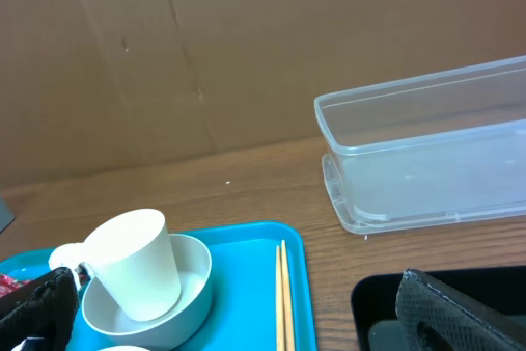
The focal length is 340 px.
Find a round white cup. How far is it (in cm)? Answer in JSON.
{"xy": [129, 255], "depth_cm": 27.3}
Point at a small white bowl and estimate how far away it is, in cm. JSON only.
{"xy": [159, 334], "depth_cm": 26.8}
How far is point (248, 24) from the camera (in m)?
0.542
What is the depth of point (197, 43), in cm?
56.4
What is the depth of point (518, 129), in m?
0.289
